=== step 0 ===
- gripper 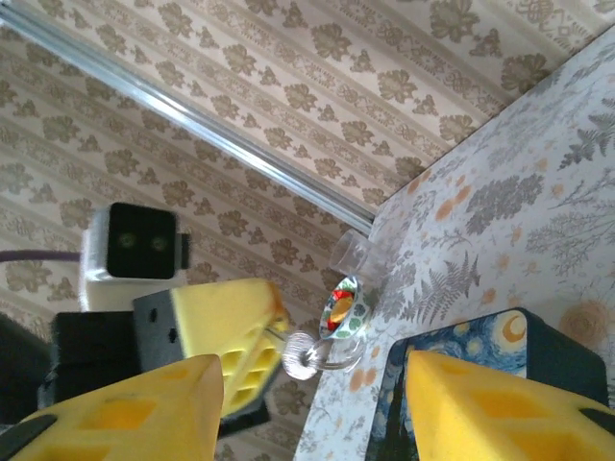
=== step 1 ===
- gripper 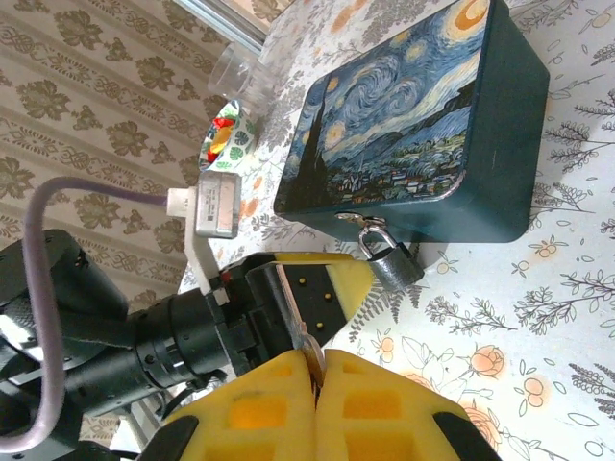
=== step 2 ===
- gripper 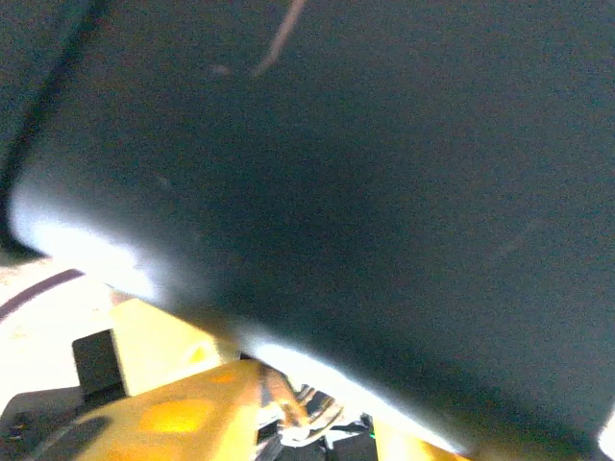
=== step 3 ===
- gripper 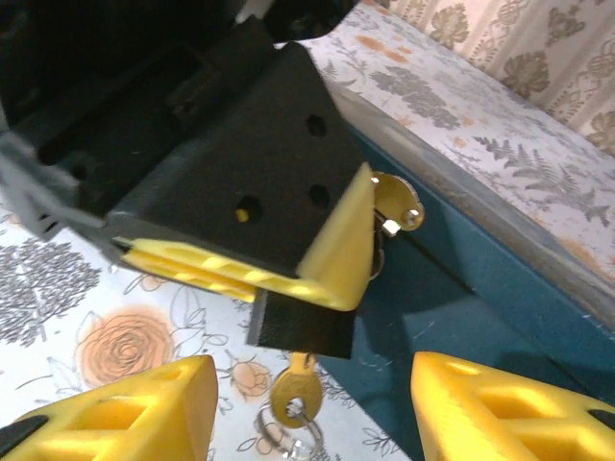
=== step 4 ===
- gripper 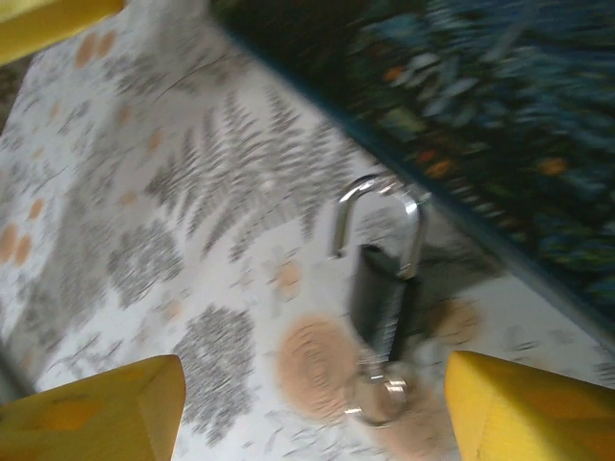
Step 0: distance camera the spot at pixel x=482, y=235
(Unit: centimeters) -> 48 cm
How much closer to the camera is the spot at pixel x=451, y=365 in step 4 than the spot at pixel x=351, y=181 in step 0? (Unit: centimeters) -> 81 cm
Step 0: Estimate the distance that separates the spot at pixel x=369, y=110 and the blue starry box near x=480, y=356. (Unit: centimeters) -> 54 cm
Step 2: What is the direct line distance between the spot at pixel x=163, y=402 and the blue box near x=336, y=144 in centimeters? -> 6 cm
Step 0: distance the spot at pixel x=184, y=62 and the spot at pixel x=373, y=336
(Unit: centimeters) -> 66 cm
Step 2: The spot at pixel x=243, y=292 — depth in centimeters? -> 6 cm
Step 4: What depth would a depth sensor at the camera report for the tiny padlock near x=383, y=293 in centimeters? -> 13 cm
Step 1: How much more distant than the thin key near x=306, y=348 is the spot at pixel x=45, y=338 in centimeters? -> 8 cm
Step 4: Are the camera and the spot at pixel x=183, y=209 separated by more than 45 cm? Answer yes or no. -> No
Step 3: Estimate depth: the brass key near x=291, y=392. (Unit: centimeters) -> 11 cm
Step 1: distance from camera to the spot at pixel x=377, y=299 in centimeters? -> 29 cm
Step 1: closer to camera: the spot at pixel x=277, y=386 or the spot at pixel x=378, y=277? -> The spot at pixel x=277, y=386
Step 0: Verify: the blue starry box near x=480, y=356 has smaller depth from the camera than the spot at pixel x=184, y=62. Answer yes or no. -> Yes
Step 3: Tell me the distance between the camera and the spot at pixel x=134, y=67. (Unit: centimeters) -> 7 cm
